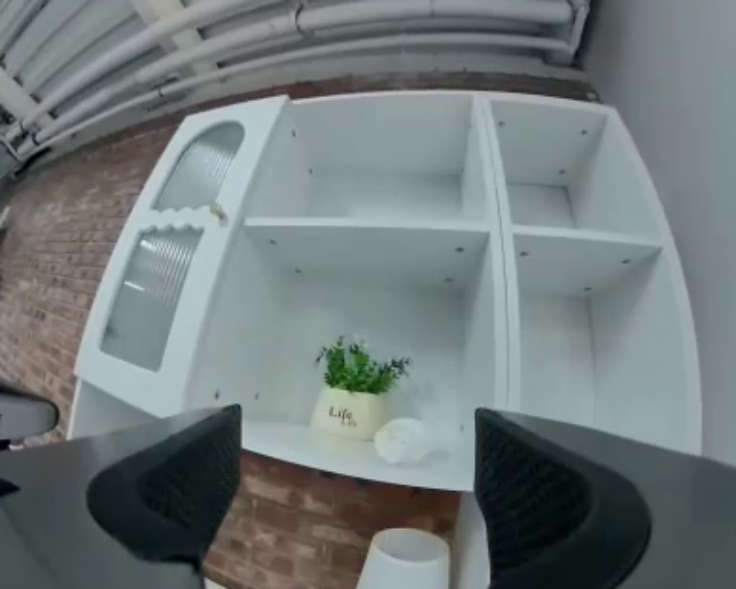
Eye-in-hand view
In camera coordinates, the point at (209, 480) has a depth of 0.063 m.
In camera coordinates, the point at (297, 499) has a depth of 0.555 m.
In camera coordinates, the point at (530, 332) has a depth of 0.552 m.
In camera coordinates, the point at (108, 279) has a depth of 0.430 m.
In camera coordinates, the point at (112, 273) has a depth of 0.433 m.
